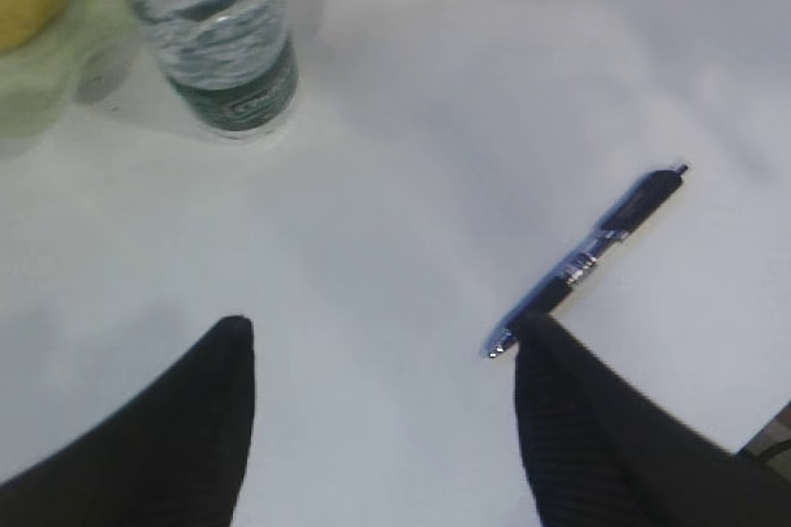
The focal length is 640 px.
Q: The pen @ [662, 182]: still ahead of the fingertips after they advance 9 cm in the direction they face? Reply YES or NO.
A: YES.
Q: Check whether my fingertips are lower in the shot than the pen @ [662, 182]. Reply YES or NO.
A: YES.
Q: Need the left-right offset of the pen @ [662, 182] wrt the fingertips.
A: Right by 5.8 in.
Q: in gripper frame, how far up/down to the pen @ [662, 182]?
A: Down by 1.7 in.
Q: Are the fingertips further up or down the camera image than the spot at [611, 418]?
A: Up.
